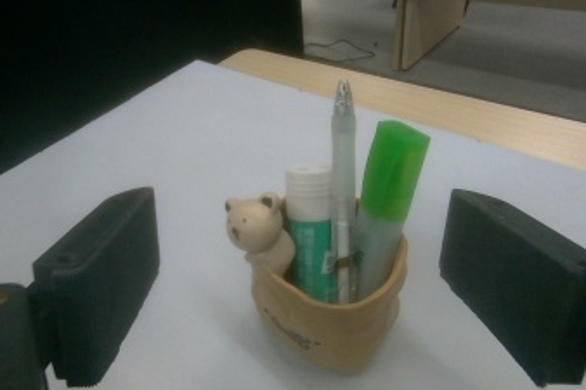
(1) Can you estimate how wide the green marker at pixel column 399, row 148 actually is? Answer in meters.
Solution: 0.020
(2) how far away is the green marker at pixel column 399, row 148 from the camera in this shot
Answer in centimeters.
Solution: 15.6
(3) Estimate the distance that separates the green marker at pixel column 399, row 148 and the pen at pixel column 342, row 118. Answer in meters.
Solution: 0.029
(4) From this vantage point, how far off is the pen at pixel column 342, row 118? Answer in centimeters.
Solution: 16.9
